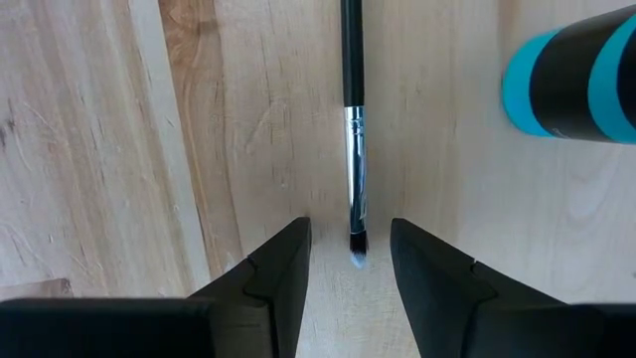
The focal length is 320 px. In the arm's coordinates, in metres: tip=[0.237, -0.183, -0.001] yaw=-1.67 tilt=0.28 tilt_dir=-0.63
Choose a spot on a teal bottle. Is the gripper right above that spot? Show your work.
Teal bottle: at (571, 78)
Spot straight below the gripper: (349, 237)
Error right in the image: about 0.050 m
Error up in the image: about 0.048 m
Image right, in the arm's axes = (cos(yaw), sin(yaw)) = (cos(-1.67), sin(-1.67)) = (-0.099, -0.995)
Image up, in the arm's axes = (-sin(yaw), cos(yaw)) = (0.995, -0.099)
Move = error right * image right + error up * image up = 0.050 * (-0.099, -0.995) + 0.048 * (0.995, -0.099) = (0.043, -0.055) m
New position = tip + move = (0.237, -0.183) + (0.043, -0.055) = (0.280, -0.238) m
Distance to move = sqrt(0.043^2 + (-0.055)^2) = 0.070 m
Lined up (within 0.02 m)? 0.070 >= 0.02, so no
